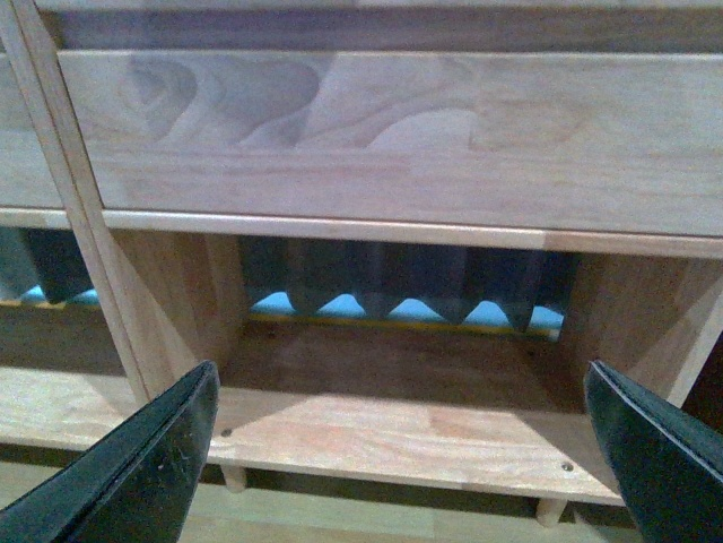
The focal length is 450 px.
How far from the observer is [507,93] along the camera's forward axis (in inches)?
12.52

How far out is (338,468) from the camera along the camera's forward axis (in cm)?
57.2

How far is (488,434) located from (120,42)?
1.967ft

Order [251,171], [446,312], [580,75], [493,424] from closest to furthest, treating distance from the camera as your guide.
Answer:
[580,75], [251,171], [493,424], [446,312]

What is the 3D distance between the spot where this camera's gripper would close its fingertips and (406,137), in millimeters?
275

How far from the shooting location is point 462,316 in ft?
2.741

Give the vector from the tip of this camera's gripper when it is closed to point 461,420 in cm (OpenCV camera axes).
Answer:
(13.4, 18.0, 53.4)

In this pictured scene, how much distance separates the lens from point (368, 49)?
315 millimetres

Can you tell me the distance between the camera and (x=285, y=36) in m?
0.317

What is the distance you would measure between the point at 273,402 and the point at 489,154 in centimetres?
48.1

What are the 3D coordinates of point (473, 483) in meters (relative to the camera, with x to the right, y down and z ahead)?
(0.140, 0.257, 0.556)

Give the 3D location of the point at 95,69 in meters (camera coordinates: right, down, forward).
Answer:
(-0.213, -0.166, 0.357)

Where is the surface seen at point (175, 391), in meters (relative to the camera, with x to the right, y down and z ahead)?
(-0.036, 0.022, 0.086)

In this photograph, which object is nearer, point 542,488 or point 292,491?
point 542,488

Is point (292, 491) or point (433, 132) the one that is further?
point (292, 491)

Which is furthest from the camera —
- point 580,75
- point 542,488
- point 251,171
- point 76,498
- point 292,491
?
point 292,491

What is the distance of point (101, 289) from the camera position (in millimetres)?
468

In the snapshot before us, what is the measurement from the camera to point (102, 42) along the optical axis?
348 millimetres

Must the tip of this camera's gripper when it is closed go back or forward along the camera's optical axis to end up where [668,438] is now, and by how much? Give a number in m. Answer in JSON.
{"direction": "back", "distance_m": 0.024}

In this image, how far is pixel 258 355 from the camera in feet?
2.495

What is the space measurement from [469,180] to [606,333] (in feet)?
1.209

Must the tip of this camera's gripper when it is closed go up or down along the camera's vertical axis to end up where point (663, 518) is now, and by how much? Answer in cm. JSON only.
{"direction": "down", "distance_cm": 2.0}

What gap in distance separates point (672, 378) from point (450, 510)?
40.5 cm

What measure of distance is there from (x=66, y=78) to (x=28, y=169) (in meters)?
0.101

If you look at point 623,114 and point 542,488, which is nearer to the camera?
point 623,114

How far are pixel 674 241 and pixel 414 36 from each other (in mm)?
261

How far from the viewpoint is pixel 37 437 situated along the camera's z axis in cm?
59.7
